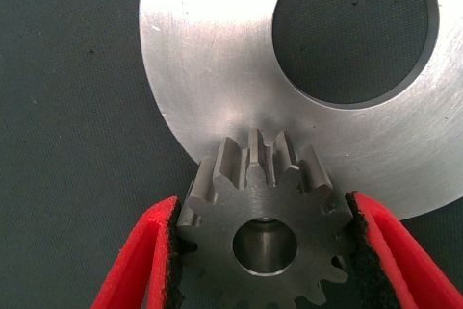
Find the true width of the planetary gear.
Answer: 38 mm
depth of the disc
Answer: 122 mm
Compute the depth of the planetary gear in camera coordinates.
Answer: 93 mm
